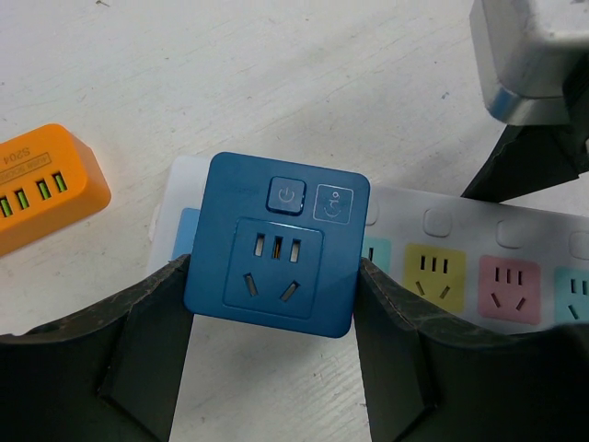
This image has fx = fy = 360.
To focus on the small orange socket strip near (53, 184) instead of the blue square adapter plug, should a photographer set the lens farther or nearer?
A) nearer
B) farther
B
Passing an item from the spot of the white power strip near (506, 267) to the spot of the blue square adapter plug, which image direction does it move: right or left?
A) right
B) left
B
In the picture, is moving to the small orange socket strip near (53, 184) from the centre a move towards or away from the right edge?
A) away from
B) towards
A
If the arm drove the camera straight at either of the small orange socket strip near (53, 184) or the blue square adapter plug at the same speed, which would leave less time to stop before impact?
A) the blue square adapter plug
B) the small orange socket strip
A
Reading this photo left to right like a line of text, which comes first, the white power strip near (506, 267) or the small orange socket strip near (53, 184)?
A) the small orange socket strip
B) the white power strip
A
